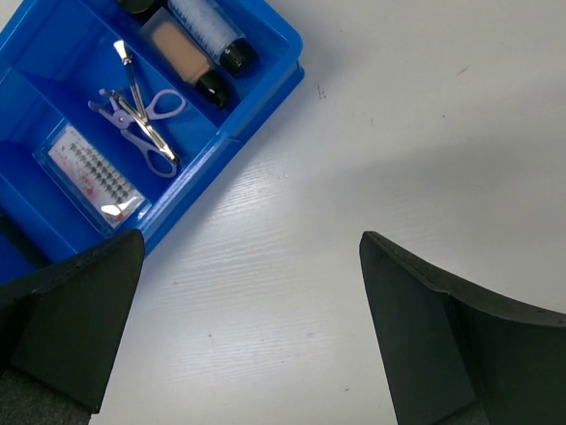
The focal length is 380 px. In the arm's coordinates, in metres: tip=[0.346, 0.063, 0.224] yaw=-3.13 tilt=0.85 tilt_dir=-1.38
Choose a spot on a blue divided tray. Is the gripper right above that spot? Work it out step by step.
Blue divided tray: at (48, 64)
Where the gripper would land: (304, 202)
Error right in the image ≈ -0.232 m
Error up in the image ≈ 0.127 m
Image right, in the arm's axes = (cos(yaw), sin(yaw)) = (cos(-3.13), sin(-3.13)) = (-1.000, -0.012)
Image up, in the arm's axes = (-sin(yaw), cos(yaw)) = (0.012, -1.000)
Move = error right · image right + error up · image up = -0.232 · (-1.000, -0.012) + 0.127 · (0.012, -1.000) = (0.234, -0.124) m
Goal = tip + move = (0.346, 0.063) + (0.234, -0.124) = (0.580, -0.061) m
Distance to move = √(0.234² + (-0.124)²) = 0.265 m
Lined up (within 0.02 m)? 0.265 ≥ 0.02, so no
